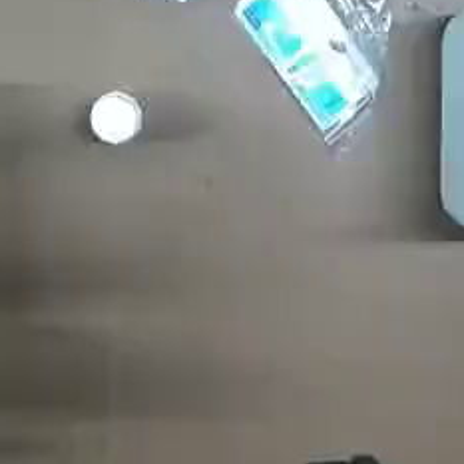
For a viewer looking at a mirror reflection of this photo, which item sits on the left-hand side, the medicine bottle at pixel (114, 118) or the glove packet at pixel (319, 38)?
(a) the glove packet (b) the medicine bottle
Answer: (a) the glove packet
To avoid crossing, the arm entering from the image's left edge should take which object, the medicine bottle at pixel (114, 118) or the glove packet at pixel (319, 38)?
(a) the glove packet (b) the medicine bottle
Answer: (b) the medicine bottle
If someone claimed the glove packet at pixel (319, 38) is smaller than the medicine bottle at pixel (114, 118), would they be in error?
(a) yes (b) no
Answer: (a) yes
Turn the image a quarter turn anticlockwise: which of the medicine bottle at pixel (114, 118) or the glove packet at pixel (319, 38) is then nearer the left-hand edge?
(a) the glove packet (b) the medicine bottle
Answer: (a) the glove packet
